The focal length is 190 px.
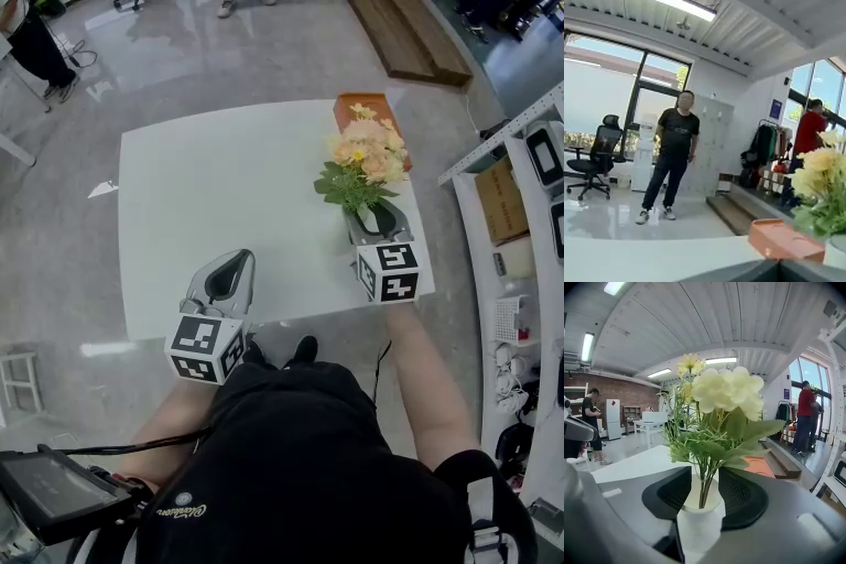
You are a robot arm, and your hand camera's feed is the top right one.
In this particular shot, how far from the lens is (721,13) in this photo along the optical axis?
2.520 m

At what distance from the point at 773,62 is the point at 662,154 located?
2425 mm

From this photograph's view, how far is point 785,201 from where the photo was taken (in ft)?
8.278

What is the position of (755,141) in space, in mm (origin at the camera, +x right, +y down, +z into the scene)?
(1056, -13, 3877)

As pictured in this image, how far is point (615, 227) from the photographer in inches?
76.23

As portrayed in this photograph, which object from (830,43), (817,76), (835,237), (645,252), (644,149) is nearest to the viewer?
(835,237)

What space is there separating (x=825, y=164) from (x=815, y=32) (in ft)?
9.088

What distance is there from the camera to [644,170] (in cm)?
314.9

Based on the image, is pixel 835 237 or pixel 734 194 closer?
pixel 835 237

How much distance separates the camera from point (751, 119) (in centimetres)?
409.7

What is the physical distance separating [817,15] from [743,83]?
7.551 feet

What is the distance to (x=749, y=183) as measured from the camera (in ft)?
11.862

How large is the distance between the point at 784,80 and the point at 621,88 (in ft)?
11.772

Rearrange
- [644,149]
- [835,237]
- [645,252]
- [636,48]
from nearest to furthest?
[835,237] < [645,252] < [644,149] < [636,48]

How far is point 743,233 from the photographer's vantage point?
1.953m

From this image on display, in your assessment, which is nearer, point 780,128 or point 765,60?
point 765,60

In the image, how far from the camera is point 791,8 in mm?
1905

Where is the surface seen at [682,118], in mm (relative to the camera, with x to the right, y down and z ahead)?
(-270, -267, 2357)

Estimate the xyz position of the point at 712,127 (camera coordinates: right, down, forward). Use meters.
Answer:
(0.127, -0.245, 3.438)

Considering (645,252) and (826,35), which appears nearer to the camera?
(645,252)

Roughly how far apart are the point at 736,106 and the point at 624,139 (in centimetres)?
230.2

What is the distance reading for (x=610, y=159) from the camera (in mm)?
2788

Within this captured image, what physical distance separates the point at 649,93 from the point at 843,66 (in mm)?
5803
